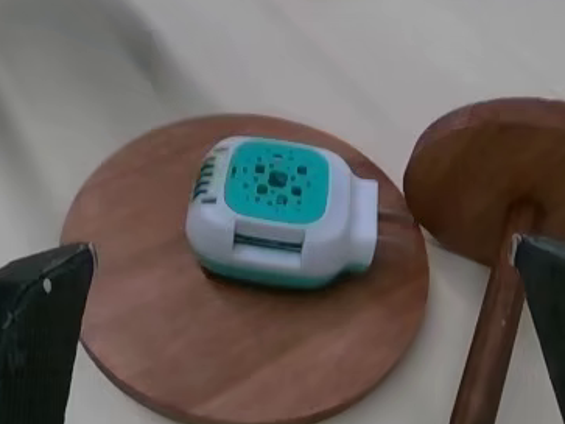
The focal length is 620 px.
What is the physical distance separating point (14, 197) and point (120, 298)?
76 millimetres

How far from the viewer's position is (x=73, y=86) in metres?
0.29

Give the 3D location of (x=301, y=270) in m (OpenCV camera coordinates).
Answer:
(0.006, 0.019, 0.199)

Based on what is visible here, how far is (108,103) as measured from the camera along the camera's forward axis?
0.939ft

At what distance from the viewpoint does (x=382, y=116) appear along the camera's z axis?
11.93 inches

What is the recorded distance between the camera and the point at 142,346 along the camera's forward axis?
0.641 ft

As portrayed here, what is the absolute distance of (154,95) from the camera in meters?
0.29

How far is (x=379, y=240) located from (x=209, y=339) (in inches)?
2.90

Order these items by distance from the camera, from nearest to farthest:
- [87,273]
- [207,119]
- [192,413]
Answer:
[87,273] → [192,413] → [207,119]

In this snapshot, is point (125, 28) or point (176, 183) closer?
point (176, 183)

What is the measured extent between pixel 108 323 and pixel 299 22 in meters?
0.22

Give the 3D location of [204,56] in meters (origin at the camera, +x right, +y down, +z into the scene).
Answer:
(-0.041, -0.081, 0.320)

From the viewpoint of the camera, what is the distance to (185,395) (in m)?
0.19

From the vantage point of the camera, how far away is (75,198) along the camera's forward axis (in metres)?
0.23

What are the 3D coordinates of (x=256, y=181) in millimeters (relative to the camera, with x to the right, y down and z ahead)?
(-9, -10, 200)

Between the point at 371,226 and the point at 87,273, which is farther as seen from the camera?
the point at 371,226

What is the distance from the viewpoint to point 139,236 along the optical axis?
22.1 cm

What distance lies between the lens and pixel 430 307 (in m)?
0.23

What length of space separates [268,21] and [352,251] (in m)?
0.19

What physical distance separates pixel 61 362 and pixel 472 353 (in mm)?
132

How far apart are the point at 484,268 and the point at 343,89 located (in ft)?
0.39

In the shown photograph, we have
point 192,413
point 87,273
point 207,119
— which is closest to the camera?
point 87,273

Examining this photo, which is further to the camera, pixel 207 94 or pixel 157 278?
pixel 207 94
